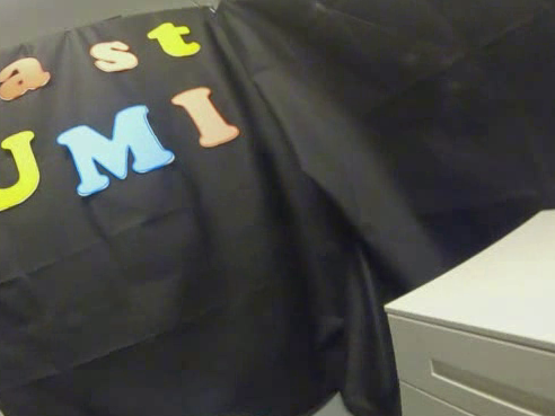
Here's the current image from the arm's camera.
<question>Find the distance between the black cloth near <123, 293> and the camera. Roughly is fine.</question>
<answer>Approximately 1.10 m.</answer>
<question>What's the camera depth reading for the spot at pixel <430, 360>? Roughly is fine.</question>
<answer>Depth: 0.37 m.</answer>
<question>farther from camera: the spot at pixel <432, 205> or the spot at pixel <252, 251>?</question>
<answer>The spot at pixel <252, 251> sits farther back.</answer>
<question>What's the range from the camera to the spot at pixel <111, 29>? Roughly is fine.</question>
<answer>1.45 m from the camera.</answer>
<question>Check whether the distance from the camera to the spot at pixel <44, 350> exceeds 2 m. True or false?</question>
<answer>False.</answer>
